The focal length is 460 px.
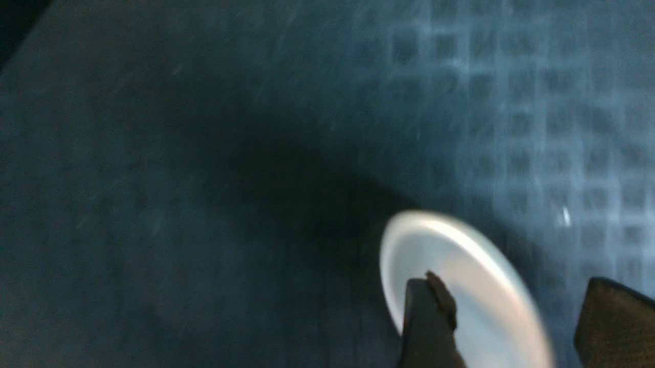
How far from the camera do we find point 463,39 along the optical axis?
12.7 centimetres

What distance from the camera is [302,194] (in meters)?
0.136

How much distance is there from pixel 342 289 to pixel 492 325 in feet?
0.145

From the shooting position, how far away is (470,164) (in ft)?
0.431

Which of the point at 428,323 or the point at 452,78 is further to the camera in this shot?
the point at 452,78

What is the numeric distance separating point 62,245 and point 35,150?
3.0cm

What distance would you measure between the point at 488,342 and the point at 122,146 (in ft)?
0.399

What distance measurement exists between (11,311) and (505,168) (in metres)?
0.159

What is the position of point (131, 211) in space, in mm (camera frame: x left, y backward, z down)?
(62, -141, 6)

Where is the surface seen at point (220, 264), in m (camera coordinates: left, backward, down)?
(0.035, -0.141, 0.022)

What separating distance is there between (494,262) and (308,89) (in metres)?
0.071

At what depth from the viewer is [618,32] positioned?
0.124 meters

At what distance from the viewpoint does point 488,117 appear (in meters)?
0.129

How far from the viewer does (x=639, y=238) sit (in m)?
0.130

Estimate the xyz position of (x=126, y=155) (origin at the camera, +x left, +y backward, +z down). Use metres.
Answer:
(0.062, -0.138, -0.011)

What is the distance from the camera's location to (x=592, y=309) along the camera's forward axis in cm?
10.2

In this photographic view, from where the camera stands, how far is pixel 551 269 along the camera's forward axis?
0.133 m

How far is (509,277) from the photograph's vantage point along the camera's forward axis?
130 millimetres

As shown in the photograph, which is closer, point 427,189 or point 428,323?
point 428,323

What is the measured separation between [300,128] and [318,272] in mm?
43

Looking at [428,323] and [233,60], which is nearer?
[428,323]
